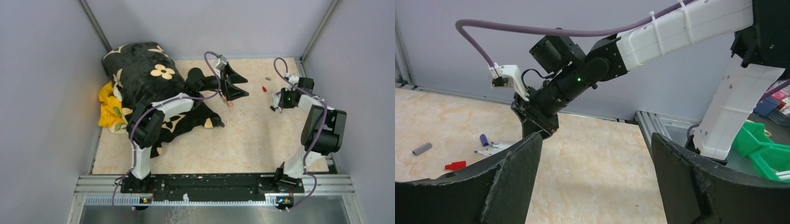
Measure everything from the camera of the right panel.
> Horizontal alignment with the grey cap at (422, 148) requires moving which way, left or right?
In the photo, the grey cap at (422, 148) is found to the left of the gripper.
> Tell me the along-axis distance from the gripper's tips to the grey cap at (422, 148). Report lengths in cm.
Projected onto the approach axis, the distance from the fingertips to the grey cap at (422, 148) comes to 11.7 centimeters.
